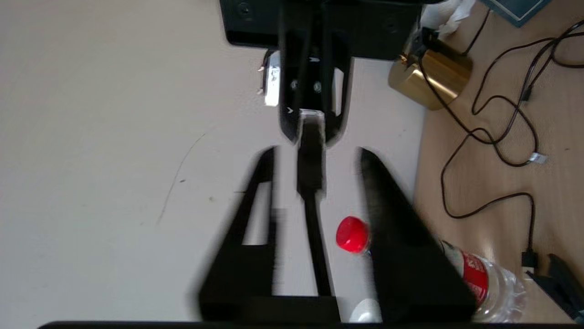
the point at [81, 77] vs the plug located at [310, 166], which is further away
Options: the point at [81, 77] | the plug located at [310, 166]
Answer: the point at [81, 77]
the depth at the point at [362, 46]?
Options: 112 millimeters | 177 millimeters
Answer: 177 millimeters
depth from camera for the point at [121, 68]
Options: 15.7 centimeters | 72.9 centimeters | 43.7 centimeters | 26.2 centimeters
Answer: 43.7 centimeters
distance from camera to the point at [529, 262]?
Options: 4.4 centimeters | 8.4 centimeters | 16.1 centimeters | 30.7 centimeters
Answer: 30.7 centimeters
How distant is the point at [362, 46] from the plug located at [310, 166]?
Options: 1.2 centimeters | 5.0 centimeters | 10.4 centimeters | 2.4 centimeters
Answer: 10.4 centimeters
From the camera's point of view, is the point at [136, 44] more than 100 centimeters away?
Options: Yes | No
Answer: No
